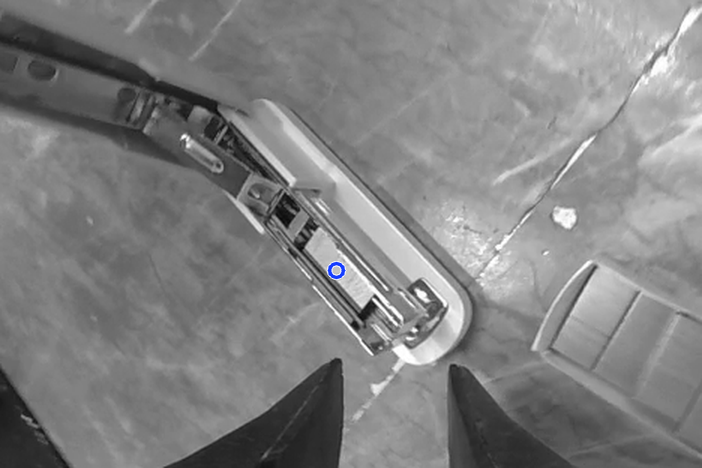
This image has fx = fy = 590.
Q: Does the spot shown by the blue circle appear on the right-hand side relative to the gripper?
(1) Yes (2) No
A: (2)
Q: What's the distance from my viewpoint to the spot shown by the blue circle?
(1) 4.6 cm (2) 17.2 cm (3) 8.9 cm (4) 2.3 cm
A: (2)
